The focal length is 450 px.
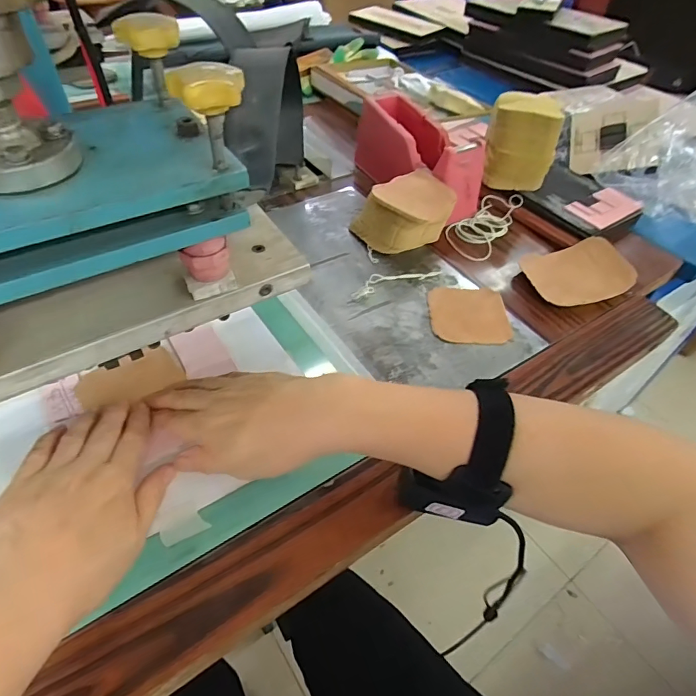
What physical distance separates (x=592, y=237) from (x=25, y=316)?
560 mm

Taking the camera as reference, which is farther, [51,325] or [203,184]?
[51,325]

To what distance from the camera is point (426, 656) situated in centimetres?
55.1

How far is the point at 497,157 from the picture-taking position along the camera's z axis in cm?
57.4

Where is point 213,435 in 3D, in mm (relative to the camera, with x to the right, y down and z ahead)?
(-87, 57, 293)

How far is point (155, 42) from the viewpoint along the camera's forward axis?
0.28 metres

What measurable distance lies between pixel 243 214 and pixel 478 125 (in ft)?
1.82

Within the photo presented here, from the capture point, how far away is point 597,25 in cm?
78.3

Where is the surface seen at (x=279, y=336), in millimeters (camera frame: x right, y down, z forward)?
(-66, -11, 436)

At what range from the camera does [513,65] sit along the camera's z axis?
2.848 feet

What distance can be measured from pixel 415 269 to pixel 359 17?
0.83m

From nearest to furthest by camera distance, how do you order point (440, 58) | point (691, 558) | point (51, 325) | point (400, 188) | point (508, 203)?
point (691, 558) → point (51, 325) → point (400, 188) → point (508, 203) → point (440, 58)

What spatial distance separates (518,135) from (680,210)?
0.23m

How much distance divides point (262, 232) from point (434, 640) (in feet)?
3.08

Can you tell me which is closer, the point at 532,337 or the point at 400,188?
the point at 532,337

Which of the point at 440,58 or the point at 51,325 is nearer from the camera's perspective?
the point at 51,325

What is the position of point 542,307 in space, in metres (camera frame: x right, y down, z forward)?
(0.207, -0.043, 0.481)

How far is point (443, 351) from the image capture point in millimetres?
434

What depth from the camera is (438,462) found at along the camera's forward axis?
269 millimetres

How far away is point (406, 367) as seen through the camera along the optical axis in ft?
1.38

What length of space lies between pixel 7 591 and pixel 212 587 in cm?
11.3

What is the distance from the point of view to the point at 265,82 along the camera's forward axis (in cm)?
47.5

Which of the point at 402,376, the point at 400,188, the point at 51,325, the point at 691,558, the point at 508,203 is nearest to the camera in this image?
the point at 691,558
